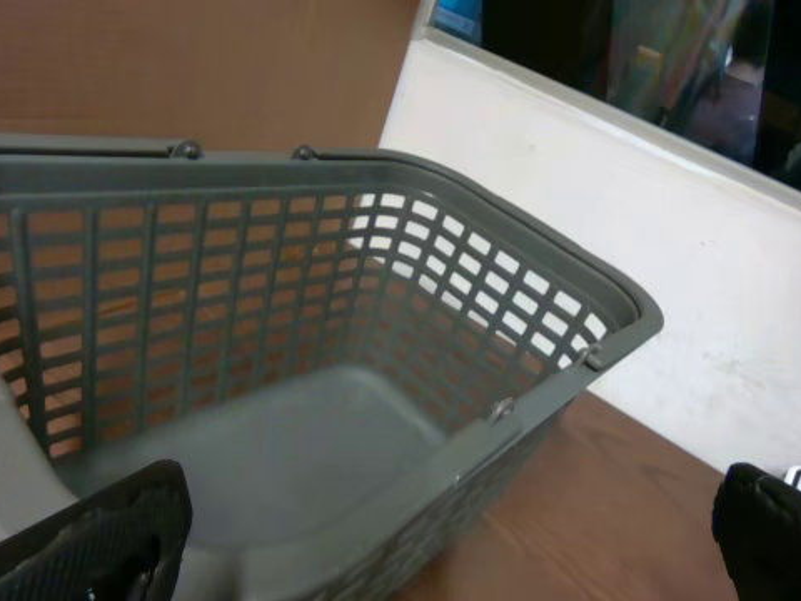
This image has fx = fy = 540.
Query: Do I correct left or right to get aligned with the grey basket seen at (302,323)? Use a full sentence.
Result: The grey basket seen at (302,323) is positioned to the gripper's left.
Query: Tell me how much farther the gripper must advance to line up with the grey basket seen at (302,323). Answer in cm. Use a full sentence.
Result: Moving straight along its axis, the tool tip reaches the level of the grey basket seen at (302,323) after 38cm.
